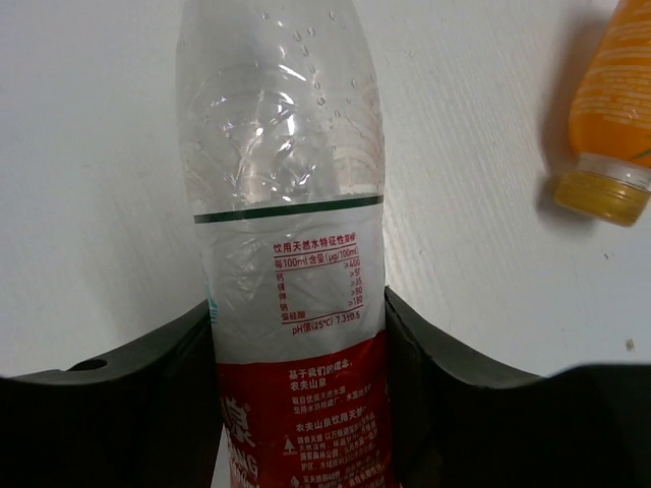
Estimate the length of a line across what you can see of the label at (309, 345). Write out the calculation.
Real span ≈ 4.7 cm
Edges: (215, 351), (384, 342)
Span in pixels = √((384 - 215)² + (351 - 342)²) = 169 px
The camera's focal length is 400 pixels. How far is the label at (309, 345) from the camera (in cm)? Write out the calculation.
Depth = focal length · real span / span in pixels = 400 · 4.7 / 169 = 11.1 cm
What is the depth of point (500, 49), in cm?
22.2
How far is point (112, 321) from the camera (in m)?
0.206
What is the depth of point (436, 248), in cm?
22.2
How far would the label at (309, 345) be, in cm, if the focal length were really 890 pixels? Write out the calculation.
Depth = focal length · real span / span in pixels = 890 · 4.7 / 169 = 24.8 cm
